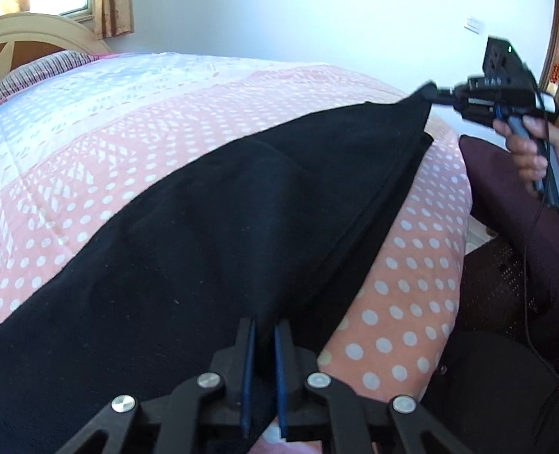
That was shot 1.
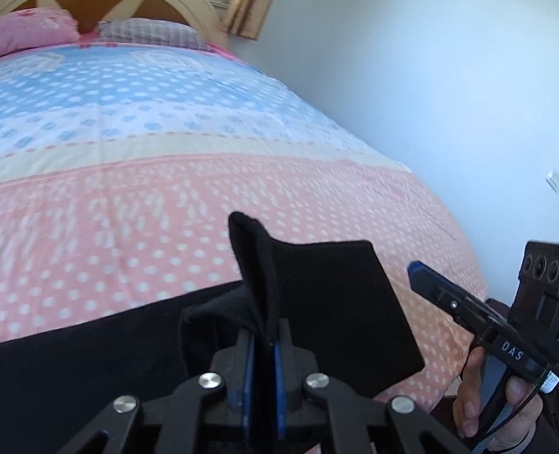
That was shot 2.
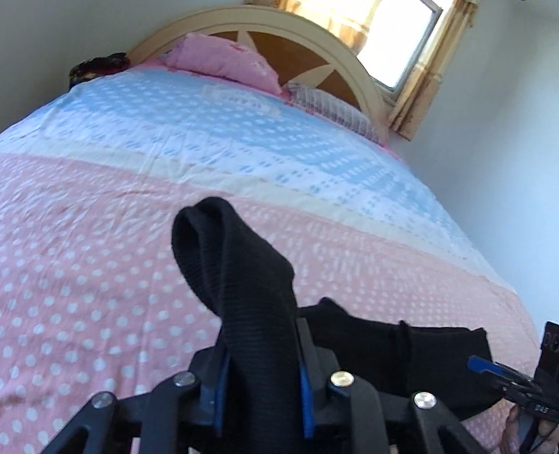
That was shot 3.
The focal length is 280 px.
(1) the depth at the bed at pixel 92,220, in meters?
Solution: Estimated at 0.268 m.
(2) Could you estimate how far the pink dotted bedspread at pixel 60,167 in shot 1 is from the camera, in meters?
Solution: I'd say 0.238 m.
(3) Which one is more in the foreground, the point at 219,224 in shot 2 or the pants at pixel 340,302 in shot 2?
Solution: Should be the pants at pixel 340,302 in shot 2.
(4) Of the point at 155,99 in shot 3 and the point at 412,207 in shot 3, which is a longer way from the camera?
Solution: The point at 412,207 in shot 3 lies farther out.
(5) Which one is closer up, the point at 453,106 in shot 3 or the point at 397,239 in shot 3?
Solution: the point at 397,239 in shot 3
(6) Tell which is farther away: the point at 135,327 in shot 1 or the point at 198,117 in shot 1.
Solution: The point at 198,117 in shot 1 is further away.
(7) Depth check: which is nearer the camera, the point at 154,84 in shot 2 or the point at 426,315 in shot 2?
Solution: The point at 426,315 in shot 2 is closest.
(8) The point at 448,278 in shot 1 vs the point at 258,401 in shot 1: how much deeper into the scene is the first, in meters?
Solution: Looks like 0.087 m.
